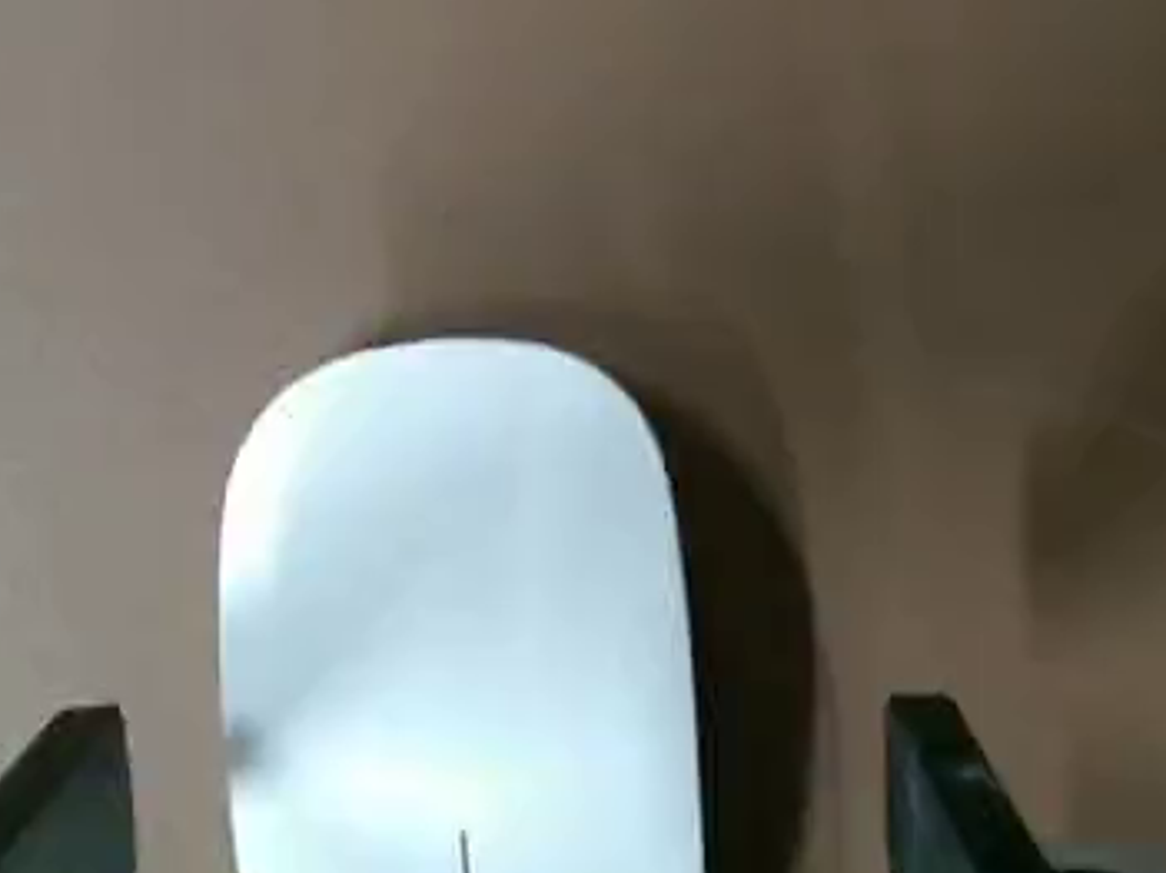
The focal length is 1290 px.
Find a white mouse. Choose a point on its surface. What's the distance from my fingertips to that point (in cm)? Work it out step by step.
Where the fingertips would meet: pixel (518, 715), depth ≈ 15.6 cm
White mouse: pixel (456, 599), depth ≈ 15.2 cm
Ahead = object depth - fingertip depth = 15.2 - 15.6 = -0.4 cm
Right of the fingertips ≈ -0.7 cm
Down from the fingertips ≈ -1.5 cm
Straight-line distance = √(ahead² + right² + down²) = √((-0.4)² + (-0.7)² + (-1.5)²) = 1.7 cm
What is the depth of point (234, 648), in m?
0.15
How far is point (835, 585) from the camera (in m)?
0.17
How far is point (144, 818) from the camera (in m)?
0.18
